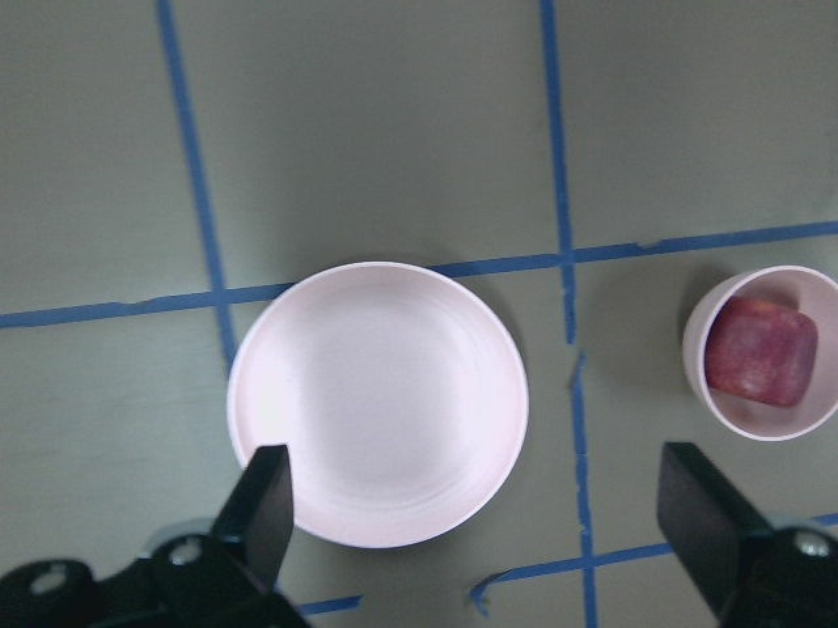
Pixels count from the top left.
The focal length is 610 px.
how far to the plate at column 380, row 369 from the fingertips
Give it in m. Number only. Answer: 0.271
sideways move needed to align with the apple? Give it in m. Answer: 0.203 to the right
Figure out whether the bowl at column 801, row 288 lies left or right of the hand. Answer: right
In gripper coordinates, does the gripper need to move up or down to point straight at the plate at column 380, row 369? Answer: down
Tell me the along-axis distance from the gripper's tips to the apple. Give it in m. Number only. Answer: 0.248
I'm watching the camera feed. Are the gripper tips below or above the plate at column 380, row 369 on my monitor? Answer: below
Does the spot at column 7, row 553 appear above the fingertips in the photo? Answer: no
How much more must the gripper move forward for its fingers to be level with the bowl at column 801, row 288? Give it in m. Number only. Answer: 0.281
